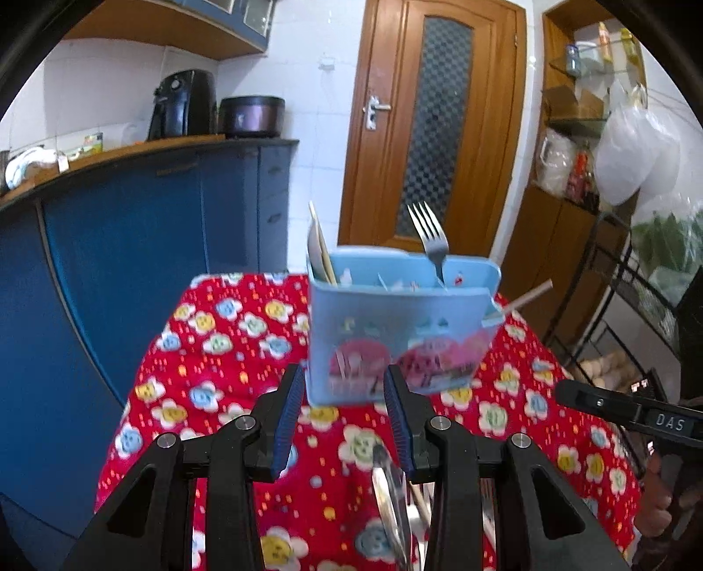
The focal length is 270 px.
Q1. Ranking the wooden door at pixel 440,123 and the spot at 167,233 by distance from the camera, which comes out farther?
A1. the wooden door at pixel 440,123

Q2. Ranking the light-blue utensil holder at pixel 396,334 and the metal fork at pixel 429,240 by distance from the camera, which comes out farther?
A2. the metal fork

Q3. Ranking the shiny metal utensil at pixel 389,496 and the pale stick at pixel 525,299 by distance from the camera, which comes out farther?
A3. the pale stick

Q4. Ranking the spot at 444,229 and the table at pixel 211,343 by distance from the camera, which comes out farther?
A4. the spot at 444,229

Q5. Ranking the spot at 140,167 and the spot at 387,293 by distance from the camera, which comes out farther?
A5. the spot at 140,167

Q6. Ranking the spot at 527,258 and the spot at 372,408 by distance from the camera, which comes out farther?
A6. the spot at 527,258

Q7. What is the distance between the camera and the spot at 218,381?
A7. 263 mm

